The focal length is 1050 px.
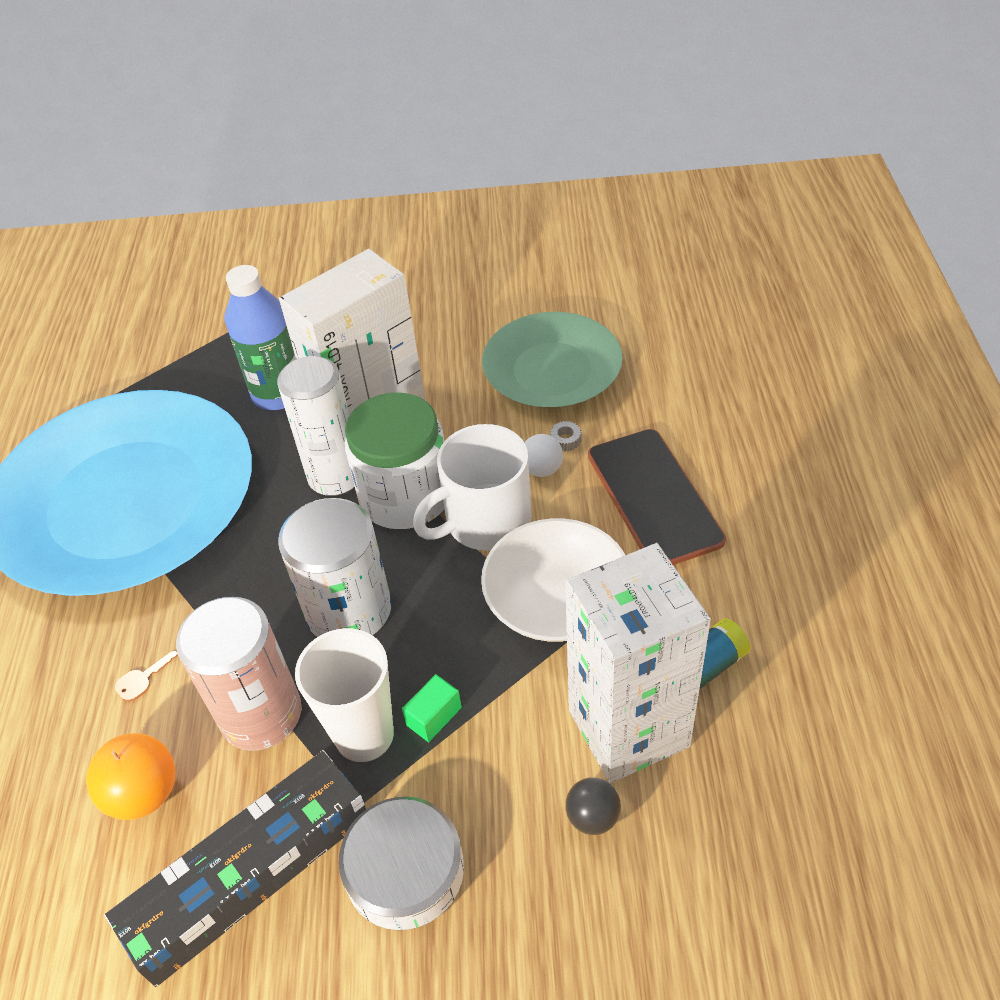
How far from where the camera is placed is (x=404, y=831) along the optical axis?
2.412 feet

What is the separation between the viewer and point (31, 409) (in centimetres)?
109.0

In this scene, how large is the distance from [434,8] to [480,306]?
2.602 metres

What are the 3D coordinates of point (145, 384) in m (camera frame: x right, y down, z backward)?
(-0.372, -0.121, -1.102)

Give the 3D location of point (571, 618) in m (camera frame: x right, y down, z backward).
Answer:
(0.048, 0.080, -0.713)

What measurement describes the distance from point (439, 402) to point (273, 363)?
16.7 centimetres

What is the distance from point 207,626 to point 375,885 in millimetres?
215

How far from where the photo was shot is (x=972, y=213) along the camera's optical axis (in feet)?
8.208

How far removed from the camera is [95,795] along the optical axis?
75.8cm

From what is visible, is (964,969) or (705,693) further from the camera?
(705,693)

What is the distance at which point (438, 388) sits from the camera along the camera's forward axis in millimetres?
1071

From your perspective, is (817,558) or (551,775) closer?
(551,775)

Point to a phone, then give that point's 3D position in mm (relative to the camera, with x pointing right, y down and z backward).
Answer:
(656, 496), at (141, -3, -950)

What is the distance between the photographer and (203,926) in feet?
2.318

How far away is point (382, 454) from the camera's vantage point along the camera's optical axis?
882 mm

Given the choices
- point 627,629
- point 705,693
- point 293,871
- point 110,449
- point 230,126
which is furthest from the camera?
point 230,126

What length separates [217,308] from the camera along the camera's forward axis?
1177mm

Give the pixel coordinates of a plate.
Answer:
(119, 491)

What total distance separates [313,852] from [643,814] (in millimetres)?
240
